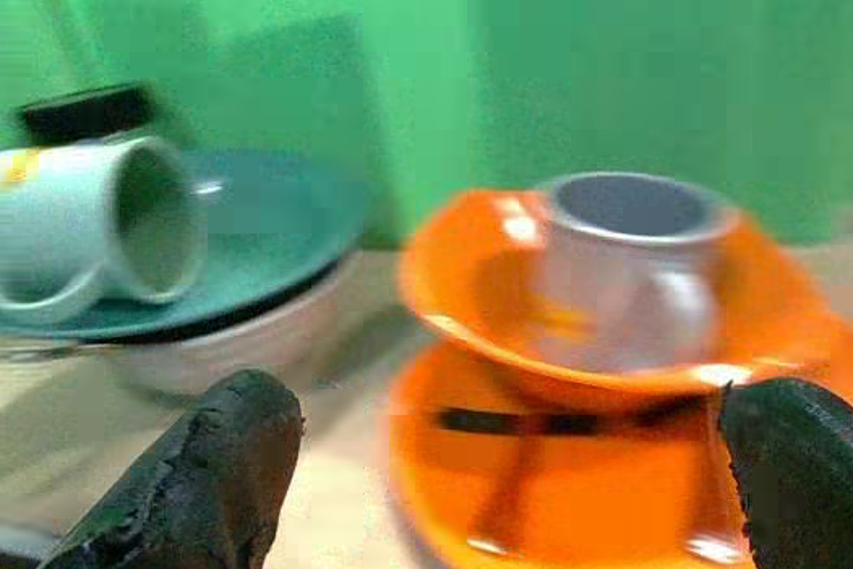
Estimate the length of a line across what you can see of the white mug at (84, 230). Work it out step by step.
True size ≈ 7.3 cm
Edge pixels: (70, 147), (96, 300)
Size in pixels = √((96 − 70)² + (300 − 147)²) = 155 px
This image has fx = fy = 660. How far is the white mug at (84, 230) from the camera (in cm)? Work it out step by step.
Depth = focal length × true size ÷ size in pixels = 660 × 7.3 ÷ 155 = 31.1 cm
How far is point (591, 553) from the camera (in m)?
0.22
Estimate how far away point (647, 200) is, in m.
0.28
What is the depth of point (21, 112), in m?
0.45
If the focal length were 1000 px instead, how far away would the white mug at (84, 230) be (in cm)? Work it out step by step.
Depth = focal length × true size ÷ size in pixels = 1000 × 7.3 ÷ 155 = 47.1 cm
